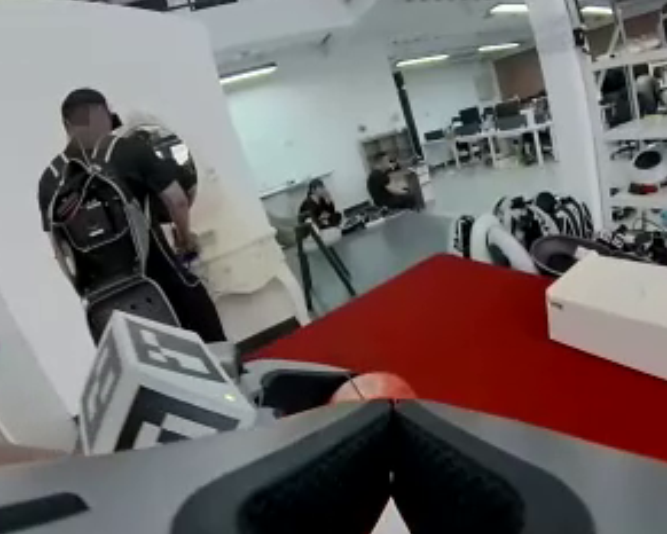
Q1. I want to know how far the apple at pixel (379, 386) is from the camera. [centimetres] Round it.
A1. 27 centimetres.

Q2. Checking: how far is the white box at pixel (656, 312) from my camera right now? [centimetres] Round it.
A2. Its depth is about 28 centimetres.

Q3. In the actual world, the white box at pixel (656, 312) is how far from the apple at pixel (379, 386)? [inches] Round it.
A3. Straight line: 12 inches.

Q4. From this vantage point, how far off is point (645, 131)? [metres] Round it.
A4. About 1.33 metres.

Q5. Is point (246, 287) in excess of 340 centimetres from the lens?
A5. No.

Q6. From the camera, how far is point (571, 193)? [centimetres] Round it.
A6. Looks like 191 centimetres.

